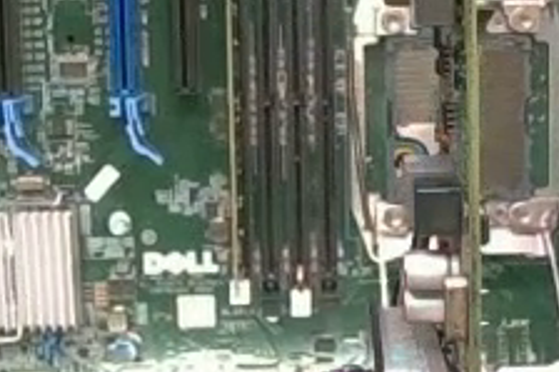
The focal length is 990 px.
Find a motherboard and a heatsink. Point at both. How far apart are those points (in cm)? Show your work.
Motherboard: at (138, 103), depth ≈ 33.5 cm
Heatsink: at (11, 265), depth ≈ 33.8 cm
Difference in the image plane ≈ 7.2 cm
Depth difference = 33.8 - 33.5 = 0.3 cm
Total distance = √(difference in the image plane² + depth difference²) = √(7.2² + 0.3²) = 7.2 cm
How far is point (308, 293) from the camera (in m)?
0.337
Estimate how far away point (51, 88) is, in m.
0.342
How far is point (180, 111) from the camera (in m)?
0.345
